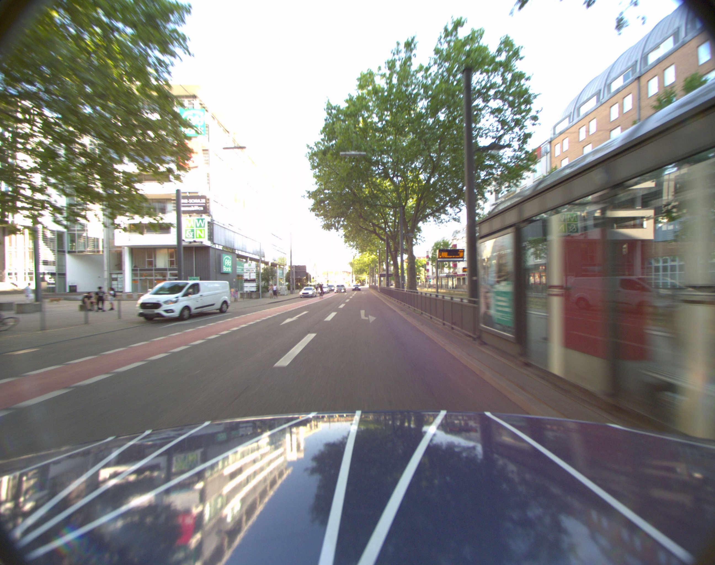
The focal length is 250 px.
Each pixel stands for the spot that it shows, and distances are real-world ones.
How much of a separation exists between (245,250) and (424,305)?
38.9 metres

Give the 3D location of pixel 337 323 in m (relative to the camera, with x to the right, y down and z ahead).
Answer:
(-0.92, 1.63, 10.82)

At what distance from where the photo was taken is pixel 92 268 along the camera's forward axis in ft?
133

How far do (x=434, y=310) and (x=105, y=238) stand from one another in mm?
45500

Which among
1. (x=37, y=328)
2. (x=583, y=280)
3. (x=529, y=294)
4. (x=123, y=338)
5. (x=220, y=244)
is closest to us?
(x=583, y=280)

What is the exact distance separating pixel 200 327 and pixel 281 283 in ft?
190

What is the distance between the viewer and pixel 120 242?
30.5m

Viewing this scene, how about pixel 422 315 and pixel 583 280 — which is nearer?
pixel 583 280

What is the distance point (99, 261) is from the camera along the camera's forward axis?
41.4 meters

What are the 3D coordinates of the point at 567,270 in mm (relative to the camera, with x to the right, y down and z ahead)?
(2785, -197, 3352)

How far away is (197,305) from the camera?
13071 millimetres

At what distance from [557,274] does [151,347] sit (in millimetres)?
9774

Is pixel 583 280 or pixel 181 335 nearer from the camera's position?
pixel 583 280

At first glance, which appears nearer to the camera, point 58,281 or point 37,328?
point 37,328

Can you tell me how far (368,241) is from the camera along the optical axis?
37.5 metres

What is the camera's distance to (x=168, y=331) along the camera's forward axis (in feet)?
33.5

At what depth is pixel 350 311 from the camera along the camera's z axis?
15167mm

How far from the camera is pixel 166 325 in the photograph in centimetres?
1174

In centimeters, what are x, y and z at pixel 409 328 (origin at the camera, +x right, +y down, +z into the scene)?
(181, 154, 897)

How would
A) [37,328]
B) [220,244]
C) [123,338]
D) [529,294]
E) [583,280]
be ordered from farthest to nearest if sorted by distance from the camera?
[220,244]
[37,328]
[123,338]
[529,294]
[583,280]

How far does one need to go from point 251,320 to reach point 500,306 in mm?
11338

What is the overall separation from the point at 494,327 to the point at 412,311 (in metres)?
8.06

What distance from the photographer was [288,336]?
27.6 ft
